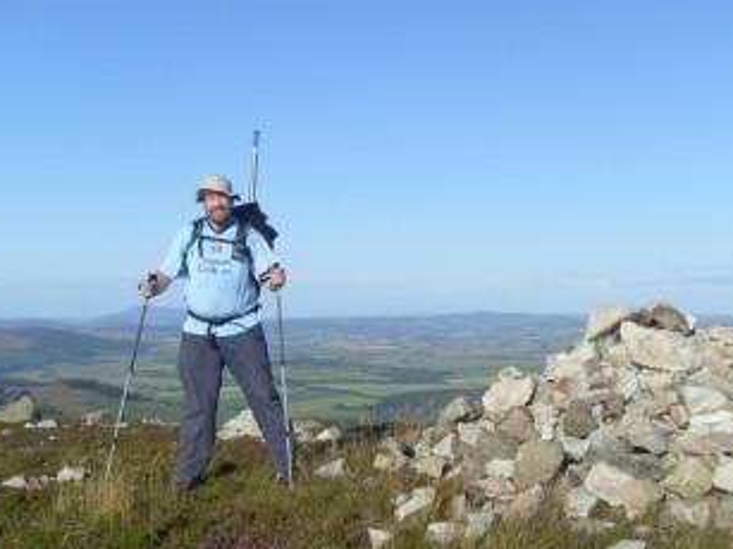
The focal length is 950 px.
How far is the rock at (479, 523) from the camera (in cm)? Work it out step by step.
Edges: (466, 521), (494, 521)
Actual size ~ 28.2 cm
Size in the image = 494 - 466 = 28 px
Distance = focal length * actual size / size in the image = 950 * 28.2 / 28 = 956.8 cm
